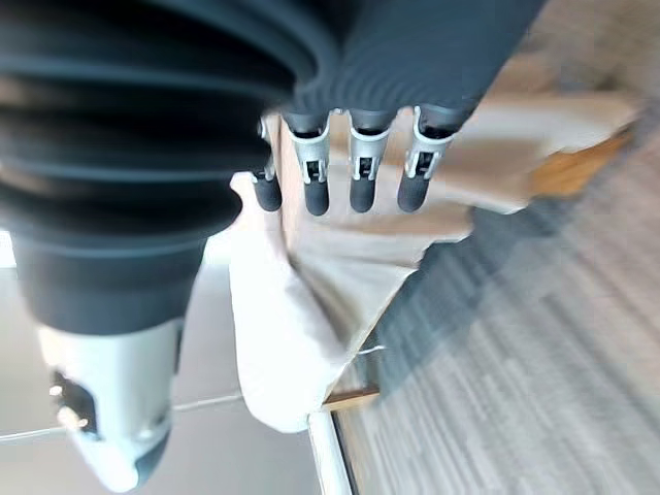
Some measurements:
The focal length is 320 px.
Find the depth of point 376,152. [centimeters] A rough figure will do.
About 15 centimeters.
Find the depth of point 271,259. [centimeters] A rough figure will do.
About 61 centimeters.
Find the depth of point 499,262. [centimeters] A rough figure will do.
About 83 centimeters.
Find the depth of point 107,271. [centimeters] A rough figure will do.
About 7 centimeters.
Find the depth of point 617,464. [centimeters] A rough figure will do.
About 60 centimeters.
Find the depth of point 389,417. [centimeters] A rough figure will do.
About 140 centimeters.
